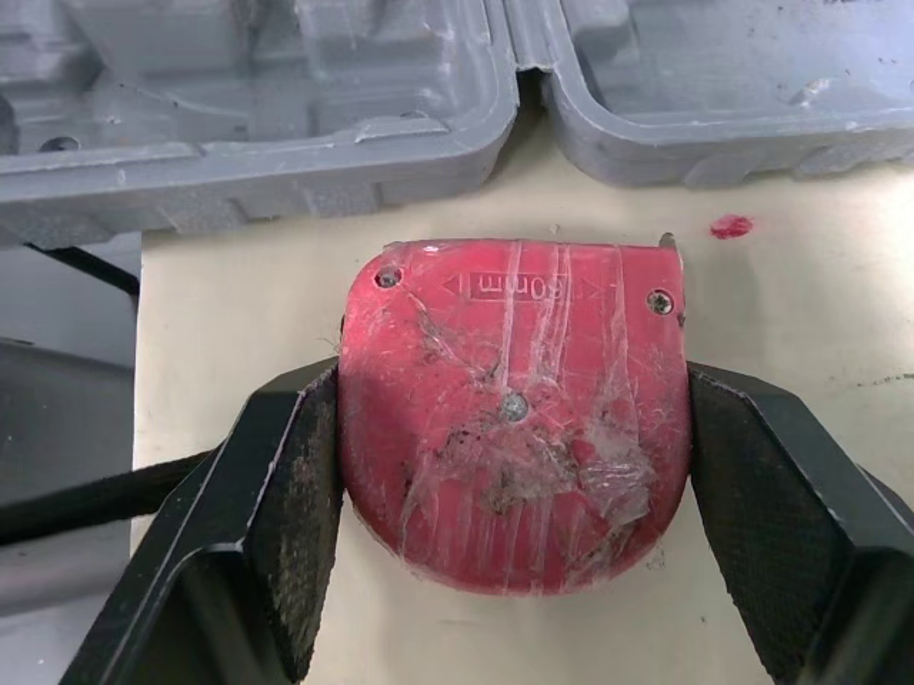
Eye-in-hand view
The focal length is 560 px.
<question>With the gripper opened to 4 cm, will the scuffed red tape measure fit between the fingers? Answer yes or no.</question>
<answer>no</answer>
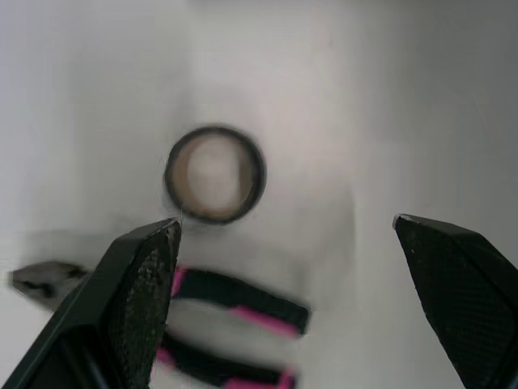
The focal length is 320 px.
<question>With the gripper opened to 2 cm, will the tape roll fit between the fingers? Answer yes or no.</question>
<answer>no</answer>
